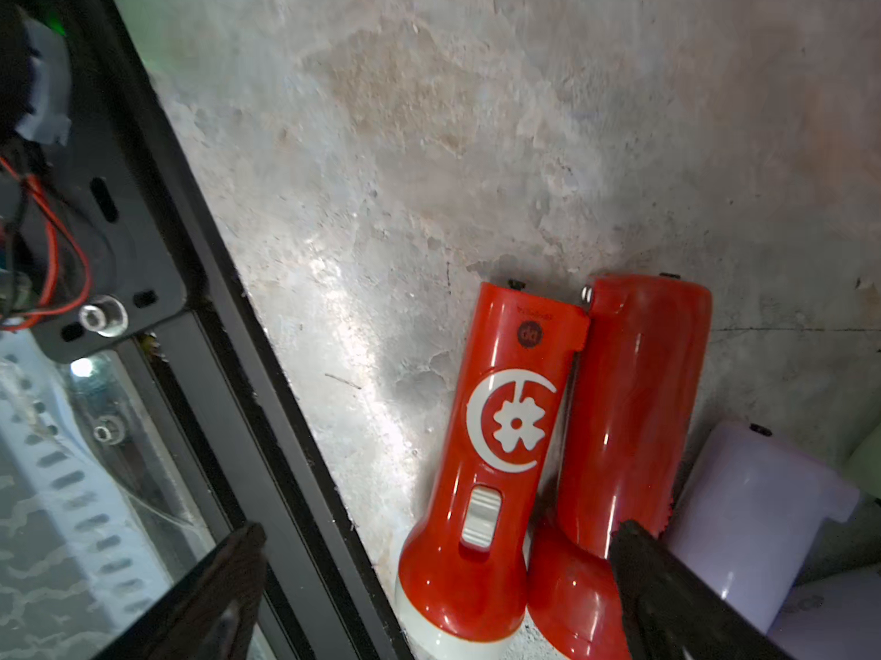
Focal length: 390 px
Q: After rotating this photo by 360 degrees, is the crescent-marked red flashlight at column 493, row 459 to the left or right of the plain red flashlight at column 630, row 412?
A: left
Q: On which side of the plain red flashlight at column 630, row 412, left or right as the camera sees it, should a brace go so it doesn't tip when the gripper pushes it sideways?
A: right
